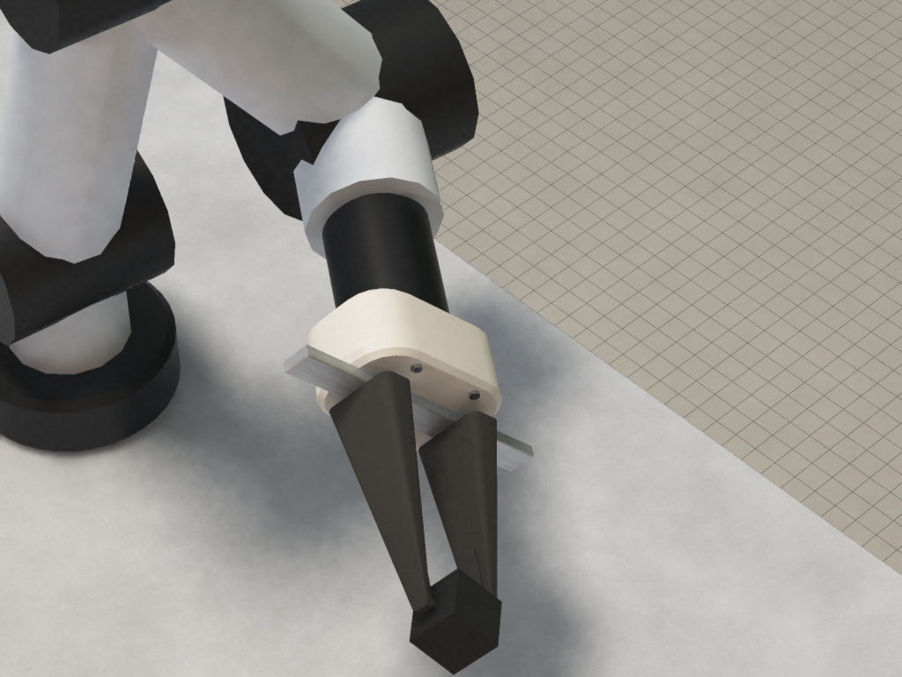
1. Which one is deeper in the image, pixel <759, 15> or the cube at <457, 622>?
pixel <759, 15>
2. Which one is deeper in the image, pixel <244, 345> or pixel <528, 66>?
pixel <528, 66>
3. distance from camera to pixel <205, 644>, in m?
approx. 1.23m
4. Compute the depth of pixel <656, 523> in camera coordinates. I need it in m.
approx. 1.28m
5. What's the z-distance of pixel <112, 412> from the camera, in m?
approx. 1.29m
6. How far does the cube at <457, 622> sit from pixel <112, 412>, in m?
approx. 0.32m
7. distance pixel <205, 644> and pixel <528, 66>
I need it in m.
approx. 1.35m
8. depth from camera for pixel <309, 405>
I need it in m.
approx. 1.33m
